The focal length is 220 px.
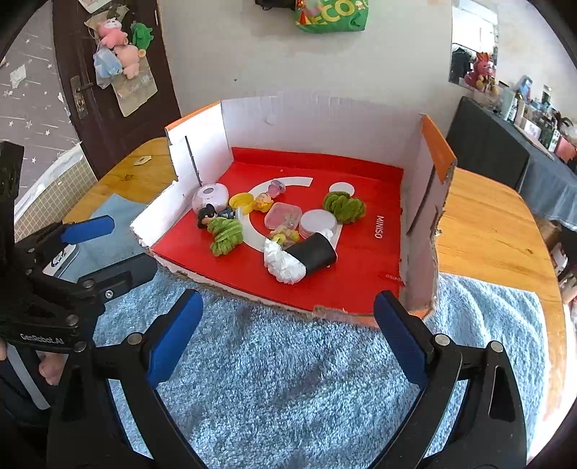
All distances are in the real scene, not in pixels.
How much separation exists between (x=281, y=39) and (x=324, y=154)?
1.097 m

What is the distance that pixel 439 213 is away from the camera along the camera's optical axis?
0.459ft

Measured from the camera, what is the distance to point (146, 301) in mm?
185

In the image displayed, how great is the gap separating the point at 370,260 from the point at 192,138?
0.250 m

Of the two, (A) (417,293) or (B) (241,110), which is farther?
(B) (241,110)

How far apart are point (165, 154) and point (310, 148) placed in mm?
352

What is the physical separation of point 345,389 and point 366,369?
2.2cm

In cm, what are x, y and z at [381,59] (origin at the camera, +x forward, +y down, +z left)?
(80.0, -86.0, -47.6)

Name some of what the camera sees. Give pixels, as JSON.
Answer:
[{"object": "clear plastic case", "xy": [282, 214]}]

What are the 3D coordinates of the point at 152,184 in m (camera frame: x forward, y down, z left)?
(0.351, -0.084, 0.247)

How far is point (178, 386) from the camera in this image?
131 millimetres

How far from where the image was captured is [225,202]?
25.1cm

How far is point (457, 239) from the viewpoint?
0.211m

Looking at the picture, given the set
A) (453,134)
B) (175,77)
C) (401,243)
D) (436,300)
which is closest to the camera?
(436,300)

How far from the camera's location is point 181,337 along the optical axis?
3.14 inches

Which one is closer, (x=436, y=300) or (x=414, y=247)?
(x=436, y=300)

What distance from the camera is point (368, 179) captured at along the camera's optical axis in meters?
0.280

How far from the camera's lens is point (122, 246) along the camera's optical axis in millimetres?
242
